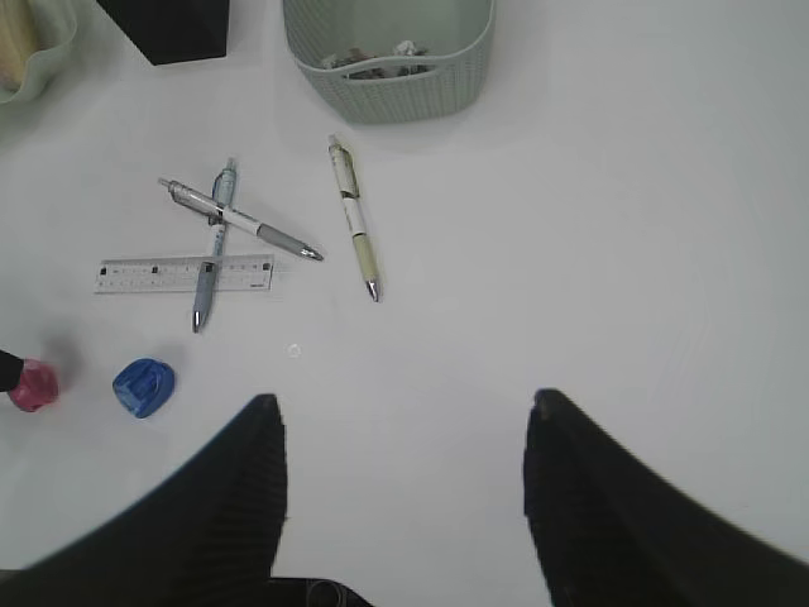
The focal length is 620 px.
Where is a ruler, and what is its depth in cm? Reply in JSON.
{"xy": [243, 272], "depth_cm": 49.7}
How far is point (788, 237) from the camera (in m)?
0.436
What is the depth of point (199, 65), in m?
0.570
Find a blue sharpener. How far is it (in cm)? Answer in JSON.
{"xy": [144, 385], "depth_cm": 46.8}
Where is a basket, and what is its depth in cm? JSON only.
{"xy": [453, 28], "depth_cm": 53.3}
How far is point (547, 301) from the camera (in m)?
0.452
